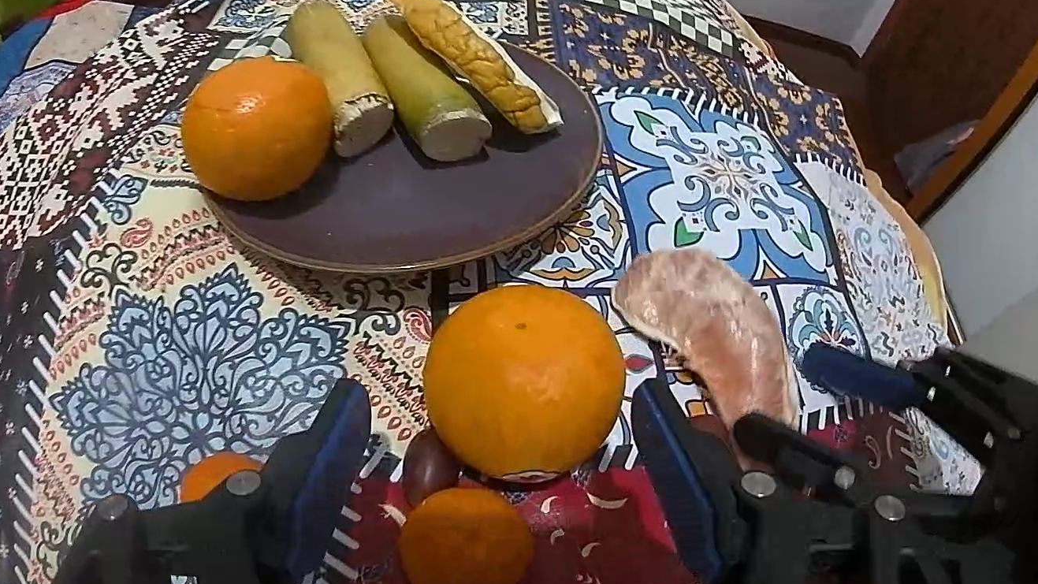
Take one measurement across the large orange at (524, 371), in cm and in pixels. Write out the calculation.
True size: about 5.8 cm
Edges: (507, 479), (539, 286)
Apparent size = sqrt((539 - 507)^2 + (479 - 286)^2) = 196 px
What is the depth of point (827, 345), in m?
0.173
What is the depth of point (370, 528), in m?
0.133
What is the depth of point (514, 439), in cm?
12.4
